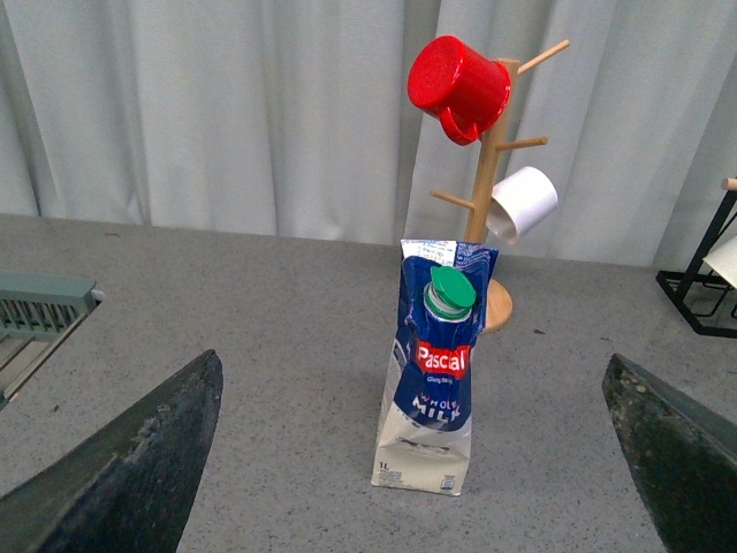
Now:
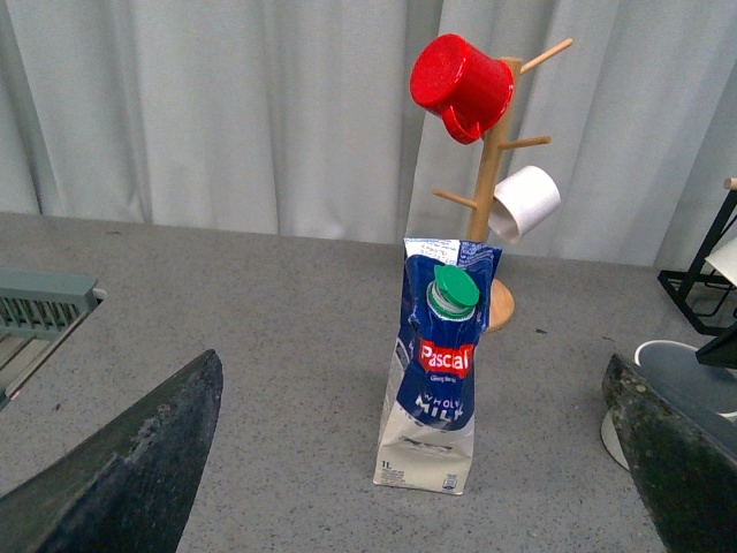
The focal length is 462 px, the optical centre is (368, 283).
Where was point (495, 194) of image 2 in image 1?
[493, 195]
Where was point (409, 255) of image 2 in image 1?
[406, 256]
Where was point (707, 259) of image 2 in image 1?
[705, 260]
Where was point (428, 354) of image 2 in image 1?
[425, 355]
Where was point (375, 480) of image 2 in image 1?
[373, 481]
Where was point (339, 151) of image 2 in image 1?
[337, 152]
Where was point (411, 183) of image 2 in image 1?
[409, 184]
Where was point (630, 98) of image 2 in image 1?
[628, 99]
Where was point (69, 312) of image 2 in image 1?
[68, 314]
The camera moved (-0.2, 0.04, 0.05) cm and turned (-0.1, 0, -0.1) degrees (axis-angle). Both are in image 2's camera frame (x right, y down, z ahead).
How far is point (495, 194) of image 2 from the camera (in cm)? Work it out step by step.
Match in image 1: (493, 195)
Lens distortion: small
Without the rotation = (493, 195) rotated by (0.1, 0, 0.1) degrees = (493, 194)
Disparity in x = 493 - 495 = -2 px, too small to triangulate
Estimated depth ≈ 51.3 cm
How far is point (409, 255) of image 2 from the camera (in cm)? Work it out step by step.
Match in image 1: (406, 256)
Lens distortion: small
Without the rotation = (406, 256) rotated by (0.1, 0, 0.1) degrees = (406, 255)
Disparity in x = 406 - 409 = -3 px, too small to triangulate
Estimated depth ≈ 30.3 cm
